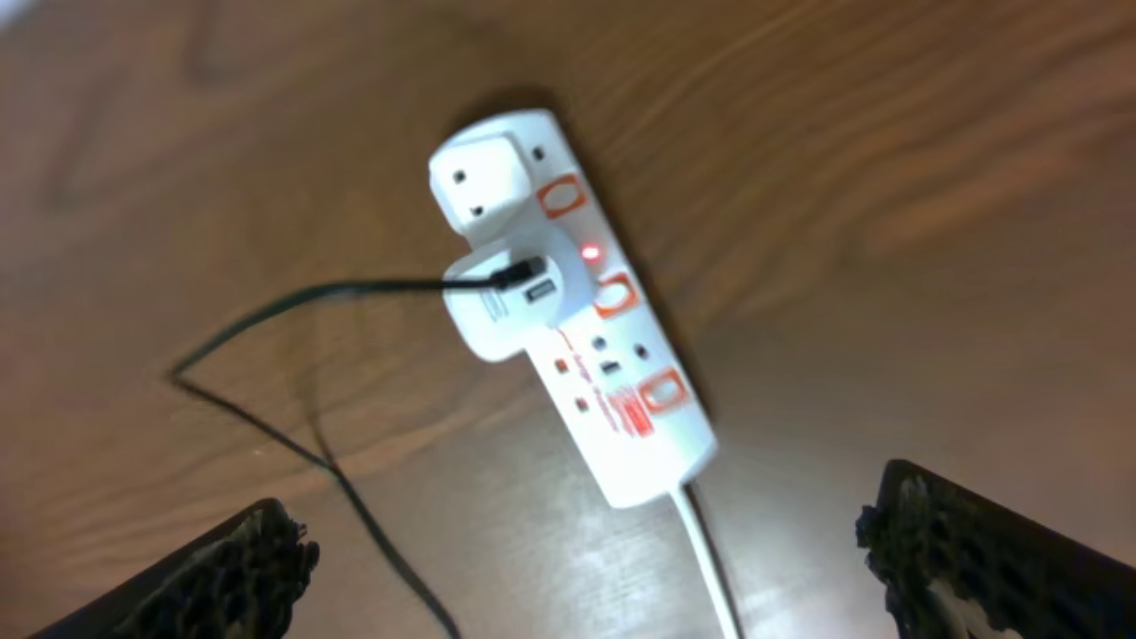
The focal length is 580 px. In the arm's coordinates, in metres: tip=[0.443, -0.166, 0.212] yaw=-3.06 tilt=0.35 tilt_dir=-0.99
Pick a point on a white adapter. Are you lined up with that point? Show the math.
White adapter: at (510, 189)
Spot straight below the gripper: (632, 341)
Offset right in the picture ≈ -0.059 m
Offset up in the picture ≈ 0.074 m
Picture right, in the arm's axes = (cos(yaw), sin(yaw)) = (cos(-3.06), sin(-3.06)) = (-0.997, -0.082)
Picture up, in the arm's axes = (-sin(yaw), cos(yaw)) = (0.082, -0.997)
Move = offset right × picture right + offset up × picture up = -0.059 × (-0.997, -0.082) + 0.074 × (0.082, -0.997) = (0.065, -0.069) m
New position = tip + move = (0.443, -0.166) + (0.065, -0.069) = (0.508, -0.235) m
Distance to move = √(0.065² + (-0.069)²) = 0.095 m
Lined up (within 0.02 m)? 0.095 ≥ 0.02, so no
